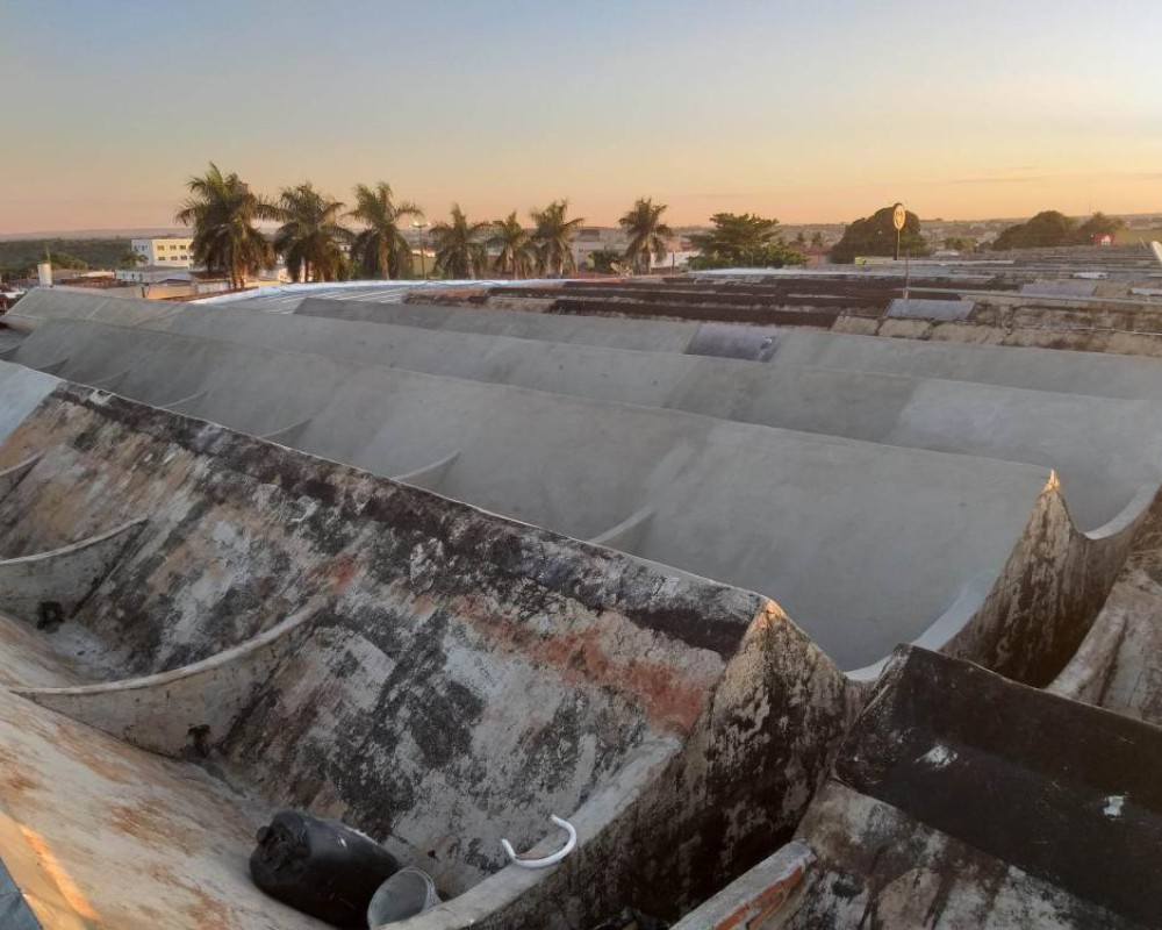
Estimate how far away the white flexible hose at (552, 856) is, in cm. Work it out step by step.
Edges: (508, 860), (575, 827)
Physical size ≈ 32.1 cm
Size in the image = √((575 − 508)² + (860 − 827)²) = 75 px
Focal length ≈ 880 px
Distance = focal length × physical size ÷ size in the image = 880 × 32.1 ÷ 75 = 376.6 cm
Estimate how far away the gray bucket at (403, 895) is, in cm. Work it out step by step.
Edges: (366, 918), (437, 891)
Physical size ≈ 35.1 cm
Size in the image = √((437 − 366)² + (918 − 891)²) = 76 px
Distance = focal length × physical size ÷ size in the image = 880 × 35.1 ÷ 76 = 406.4 cm
